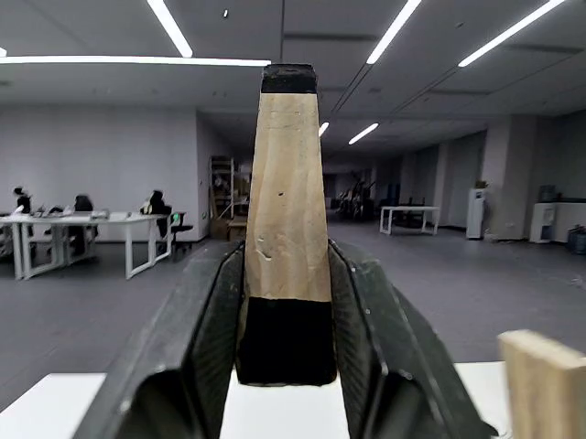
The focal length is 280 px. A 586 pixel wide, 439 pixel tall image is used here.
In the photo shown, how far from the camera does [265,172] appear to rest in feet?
0.331

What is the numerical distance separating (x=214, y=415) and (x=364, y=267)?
50mm

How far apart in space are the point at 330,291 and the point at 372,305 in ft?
0.078

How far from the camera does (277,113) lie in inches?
4.34

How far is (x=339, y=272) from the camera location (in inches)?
3.08

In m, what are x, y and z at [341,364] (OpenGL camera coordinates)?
(0.013, -0.036, -0.076)

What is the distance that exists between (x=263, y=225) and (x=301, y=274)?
2.2 centimetres

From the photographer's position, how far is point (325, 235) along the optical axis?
3.61 inches

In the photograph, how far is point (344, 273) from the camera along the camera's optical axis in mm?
74

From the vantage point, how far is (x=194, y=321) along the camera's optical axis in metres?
0.057

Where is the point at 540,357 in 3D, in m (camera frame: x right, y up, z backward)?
(0.126, -0.063, -0.140)

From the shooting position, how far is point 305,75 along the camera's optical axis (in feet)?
0.389

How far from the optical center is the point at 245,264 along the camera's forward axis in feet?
0.291

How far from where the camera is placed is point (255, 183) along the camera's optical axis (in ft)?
0.330

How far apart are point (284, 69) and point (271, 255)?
0.277 ft

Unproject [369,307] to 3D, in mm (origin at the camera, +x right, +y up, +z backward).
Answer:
(16, -16, -60)

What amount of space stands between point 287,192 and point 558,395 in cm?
16.2
